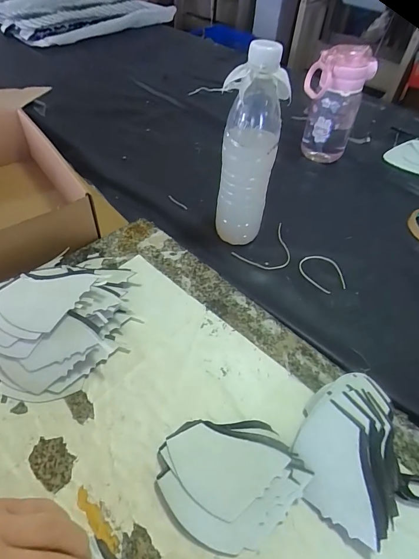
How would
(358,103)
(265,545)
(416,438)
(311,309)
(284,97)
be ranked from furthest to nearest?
(358,103) > (311,309) > (284,97) > (416,438) > (265,545)

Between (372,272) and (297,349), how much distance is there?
194mm

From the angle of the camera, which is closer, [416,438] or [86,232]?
[416,438]

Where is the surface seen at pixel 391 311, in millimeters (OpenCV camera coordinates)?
(223, 39, 416)

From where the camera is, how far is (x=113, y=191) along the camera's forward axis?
0.542m

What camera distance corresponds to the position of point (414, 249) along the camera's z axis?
0.500 m

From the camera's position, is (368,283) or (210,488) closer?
(210,488)

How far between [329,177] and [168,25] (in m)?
0.988

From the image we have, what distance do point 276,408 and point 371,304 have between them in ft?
0.668

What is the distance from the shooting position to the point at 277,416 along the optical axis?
0.300 meters

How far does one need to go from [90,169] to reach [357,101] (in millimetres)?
478

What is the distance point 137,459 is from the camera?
0.274 meters

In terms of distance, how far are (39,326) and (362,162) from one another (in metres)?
0.635

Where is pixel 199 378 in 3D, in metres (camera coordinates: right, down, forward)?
(-0.010, 0.094, 0.326)

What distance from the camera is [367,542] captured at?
239 mm

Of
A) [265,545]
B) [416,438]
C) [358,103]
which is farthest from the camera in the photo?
[358,103]

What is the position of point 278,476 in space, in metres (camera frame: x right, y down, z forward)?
(0.052, 0.149, 0.257)

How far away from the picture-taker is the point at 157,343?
0.345 meters

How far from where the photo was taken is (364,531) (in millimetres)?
241

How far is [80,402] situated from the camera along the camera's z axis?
0.982 ft

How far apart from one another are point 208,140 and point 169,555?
2.077ft

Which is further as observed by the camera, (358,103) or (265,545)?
(358,103)

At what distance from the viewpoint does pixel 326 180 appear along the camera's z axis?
623 millimetres
